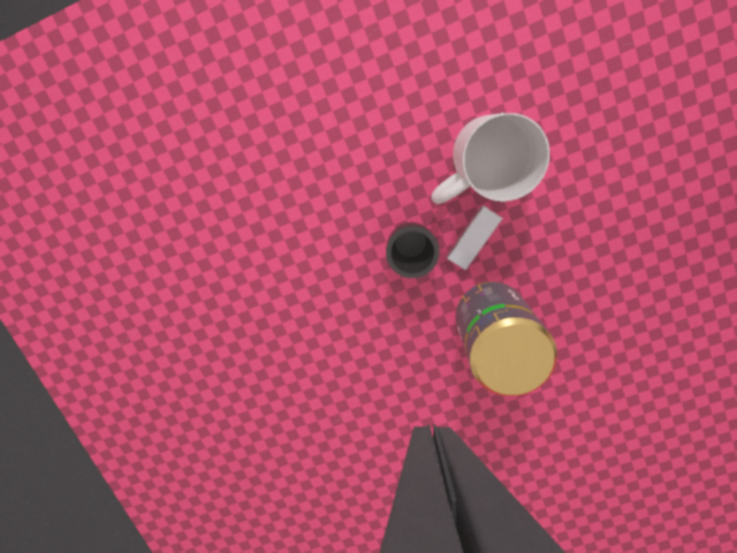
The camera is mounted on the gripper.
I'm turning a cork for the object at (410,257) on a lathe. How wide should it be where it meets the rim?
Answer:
~0.041 metres
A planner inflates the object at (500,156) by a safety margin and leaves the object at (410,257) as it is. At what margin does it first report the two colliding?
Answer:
~0.025 metres
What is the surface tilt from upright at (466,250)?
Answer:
~90 deg
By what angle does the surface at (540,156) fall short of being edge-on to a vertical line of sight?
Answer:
~0 deg
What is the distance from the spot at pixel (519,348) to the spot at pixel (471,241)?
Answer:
~0.124 metres
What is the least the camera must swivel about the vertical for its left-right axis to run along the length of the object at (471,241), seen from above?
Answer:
~58 deg
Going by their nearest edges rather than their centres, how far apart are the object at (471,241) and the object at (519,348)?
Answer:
~0.022 metres
